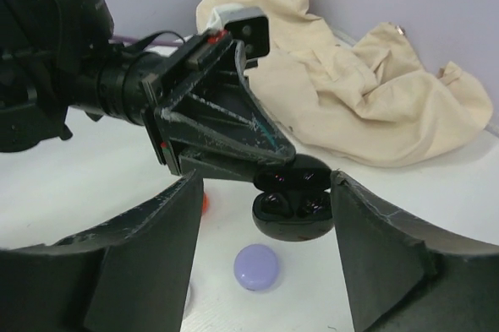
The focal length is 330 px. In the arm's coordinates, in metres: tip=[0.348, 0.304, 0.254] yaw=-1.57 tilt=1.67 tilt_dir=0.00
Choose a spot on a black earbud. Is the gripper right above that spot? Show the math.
Black earbud: at (292, 209)
Where the gripper would land: (265, 231)
Error right in the image ≈ 0.015 m
Error up in the image ≈ 0.008 m
Image right, in the arm's axes = (cos(yaw), sin(yaw)) = (cos(-1.57), sin(-1.57)) = (0.001, -1.000)
Image up, in the arm's axes = (-sin(yaw), cos(yaw)) = (1.000, 0.001)
Move = error right × image right + error up × image up = 0.015 × (0.001, -1.000) + 0.008 × (1.000, 0.001) = (0.008, -0.015) m
New position = tip + move = (0.348, 0.304) + (0.008, -0.015) = (0.356, 0.289) m
Length of the move = √(0.008² + (-0.015)²) = 0.017 m
Lined up (within 0.02 m)? 0.017 < 0.02, so yes
